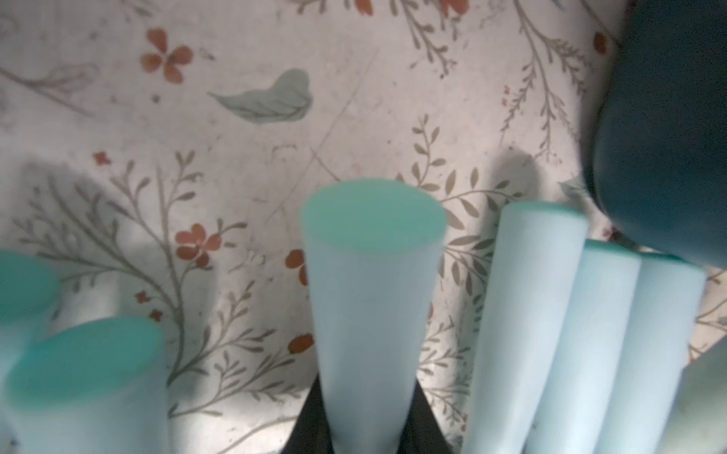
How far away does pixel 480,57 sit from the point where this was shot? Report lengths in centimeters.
8.7

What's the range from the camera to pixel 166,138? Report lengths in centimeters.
7.2

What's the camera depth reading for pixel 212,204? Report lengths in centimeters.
7.8

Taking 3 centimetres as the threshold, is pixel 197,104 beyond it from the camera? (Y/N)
Y

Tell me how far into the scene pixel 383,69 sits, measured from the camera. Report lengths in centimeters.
8.1

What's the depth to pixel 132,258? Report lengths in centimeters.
7.6

